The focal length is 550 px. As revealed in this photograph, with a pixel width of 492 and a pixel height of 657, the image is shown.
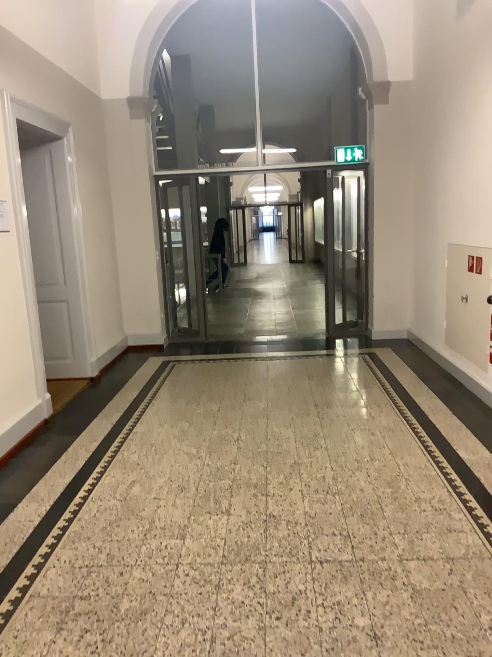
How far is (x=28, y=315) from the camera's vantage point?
4133mm

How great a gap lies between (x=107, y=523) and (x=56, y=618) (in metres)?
0.70

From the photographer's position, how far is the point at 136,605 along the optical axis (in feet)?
7.27

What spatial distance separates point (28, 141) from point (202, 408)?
2.80 m

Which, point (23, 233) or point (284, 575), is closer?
point (284, 575)

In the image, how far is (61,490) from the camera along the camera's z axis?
324cm

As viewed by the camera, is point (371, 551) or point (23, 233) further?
point (23, 233)

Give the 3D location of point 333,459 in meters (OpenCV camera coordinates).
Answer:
(0.56, 0.88, 3.47)

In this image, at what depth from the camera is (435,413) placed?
4.16 metres

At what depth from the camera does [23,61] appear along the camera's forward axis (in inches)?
165

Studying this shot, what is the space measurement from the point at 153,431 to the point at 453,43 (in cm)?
419

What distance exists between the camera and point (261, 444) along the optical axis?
3.76 metres

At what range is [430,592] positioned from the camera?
7.25 ft

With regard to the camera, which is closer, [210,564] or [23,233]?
[210,564]

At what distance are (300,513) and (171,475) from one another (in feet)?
2.96

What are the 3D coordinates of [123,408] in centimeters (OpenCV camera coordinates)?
(-102, 73, 458)

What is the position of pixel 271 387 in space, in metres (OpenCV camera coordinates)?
(0.24, 0.60, 4.94)

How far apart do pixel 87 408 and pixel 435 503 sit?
9.59 ft

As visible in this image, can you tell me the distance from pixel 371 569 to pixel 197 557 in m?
0.78

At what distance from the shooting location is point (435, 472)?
127 inches

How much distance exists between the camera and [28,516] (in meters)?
2.96
